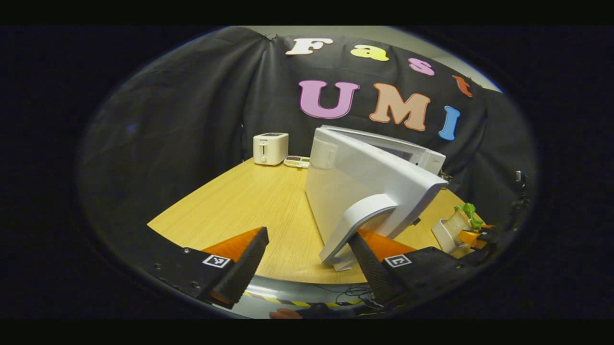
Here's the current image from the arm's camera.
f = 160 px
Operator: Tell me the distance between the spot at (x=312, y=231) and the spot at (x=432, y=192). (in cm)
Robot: 26.5
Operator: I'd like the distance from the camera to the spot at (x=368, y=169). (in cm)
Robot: 15.8
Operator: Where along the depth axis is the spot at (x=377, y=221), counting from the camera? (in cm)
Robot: 13.4
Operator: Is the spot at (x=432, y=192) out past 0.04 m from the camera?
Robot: Yes.
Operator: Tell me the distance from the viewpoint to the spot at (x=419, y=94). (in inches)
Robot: 22.4
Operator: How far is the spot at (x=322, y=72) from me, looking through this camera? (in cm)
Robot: 63.0
